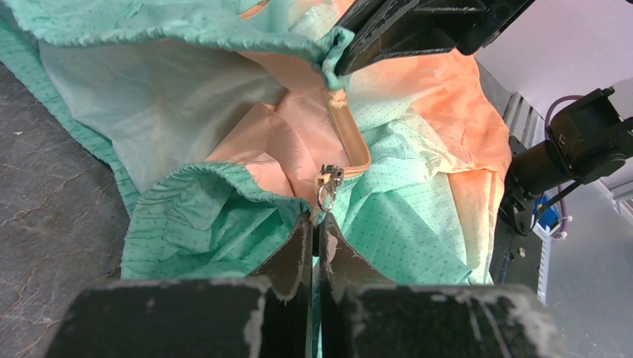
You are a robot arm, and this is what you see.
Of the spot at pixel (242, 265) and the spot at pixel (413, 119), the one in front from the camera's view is the spot at pixel (242, 265).
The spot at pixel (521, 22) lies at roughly 614 mm from the camera.
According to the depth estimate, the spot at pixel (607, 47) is 581 mm from the camera.
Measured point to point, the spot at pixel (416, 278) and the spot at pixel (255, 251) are 113 mm apart.
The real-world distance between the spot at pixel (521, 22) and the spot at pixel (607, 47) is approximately 153 mm.
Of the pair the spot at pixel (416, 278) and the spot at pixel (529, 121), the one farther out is the spot at pixel (529, 121).
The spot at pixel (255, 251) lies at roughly 208 mm from the camera.
